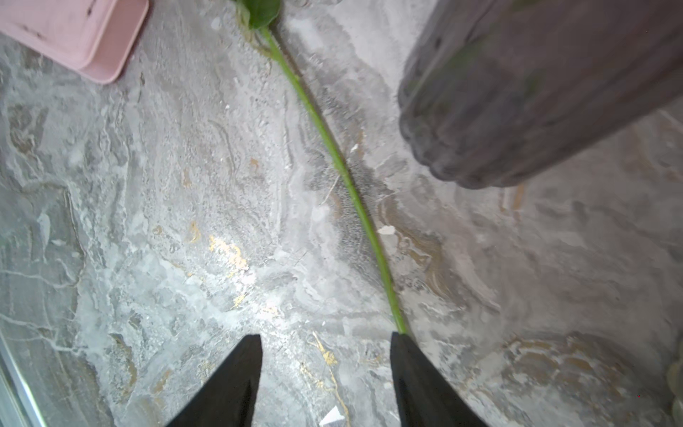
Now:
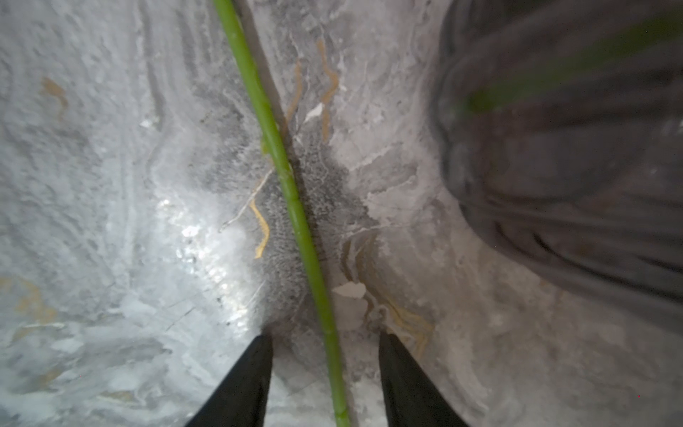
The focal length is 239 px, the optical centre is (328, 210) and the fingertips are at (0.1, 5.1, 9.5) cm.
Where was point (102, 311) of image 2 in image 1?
[265, 258]
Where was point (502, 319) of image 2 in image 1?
[484, 237]
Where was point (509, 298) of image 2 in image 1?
[484, 222]
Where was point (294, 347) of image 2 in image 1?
[361, 269]
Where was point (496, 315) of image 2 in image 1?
[479, 234]
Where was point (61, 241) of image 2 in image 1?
[251, 224]
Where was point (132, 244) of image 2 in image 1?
[280, 221]
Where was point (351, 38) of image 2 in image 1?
[365, 117]
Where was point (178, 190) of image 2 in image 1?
[299, 192]
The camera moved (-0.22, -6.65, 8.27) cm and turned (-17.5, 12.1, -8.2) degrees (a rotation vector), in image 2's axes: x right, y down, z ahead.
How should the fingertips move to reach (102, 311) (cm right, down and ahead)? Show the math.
Match in image 1: (265, 258)
Lens distortion: small
With the camera's turn undone = (265, 258) rotated by (17.5, -12.1, 8.2) degrees = (206, 171)
Disparity in y = 171 - 311 = -140 px
Pixels from centre = 171 - 210 = -39 px
Depth = (focal length * move down - pixels from centre * move ahead) / disparity = (239 * (-6.65) - (-39) * 8.27) / (-140) = (-1589.35 - (-322.53)) / (-140) = -1266.82 / (-140) = 9.0 cm
Right of the camera: about -8.5 cm
Down from the camera: about 3.6 cm
Offset = (right, down, depth) - fingertips = (-8.5, 3.6, 9.0) - (0.1, 5.1, 9.5) = (-8.6, -1.5, -0.5) cm
Between the fingers? no
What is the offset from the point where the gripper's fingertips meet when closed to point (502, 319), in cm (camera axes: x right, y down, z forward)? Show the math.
Match in image 1: (484, 237)
Lens distortion: small
With the camera's turn undone = (484, 237) rotated by (17.5, -12.1, 8.2) degrees = (420, 181)
Disparity in y = 181 - 319 = -138 px
Pixels from centre = 181 - 210 = -29 px
Depth = (focal length * move down - pixels from centre * move ahead) / disparity = (239 * (-6.65) - (-29) * 8.27) / (-138) = (-1589.35 - (-239.83)) / (-138) = -1349.52 / (-138) = 9.8 cm
Right of the camera: about 7.2 cm
Down from the camera: about 4.2 cm
Offset = (right, down, depth) - fingertips = (7.2, 4.2, 9.8) - (0.1, 5.1, 9.5) = (7.1, -0.9, 0.3) cm
Between the fingers? no
